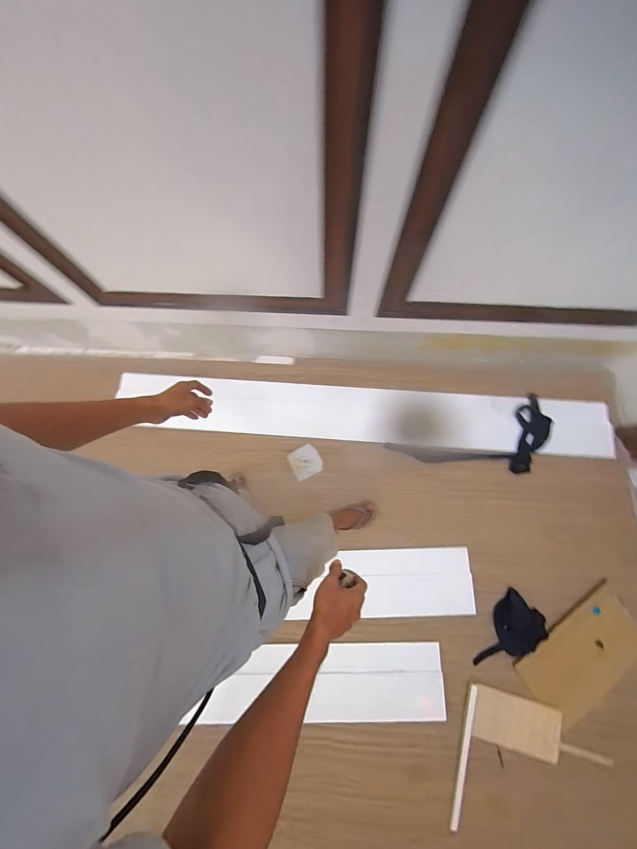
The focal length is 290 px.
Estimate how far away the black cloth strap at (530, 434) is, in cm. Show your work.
Edge pixels: (533, 393), (523, 474)
Actual size ≈ 39.3 cm
Apparent size = √((533 − 523)² + (474 − 393)²) = 82 px
Depth = focal length × actual size / apparent size = 290 × 39.3 / 82 = 139.0 cm
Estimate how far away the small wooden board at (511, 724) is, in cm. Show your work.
Edge pixels: (474, 712), (561, 739)
Actual size ≈ 34.5 cm
Apparent size = √((561 − 474)² + (739 − 712)²) = 91 px
Depth = focal length × actual size / apparent size = 290 × 34.5 / 91 = 109.9 cm
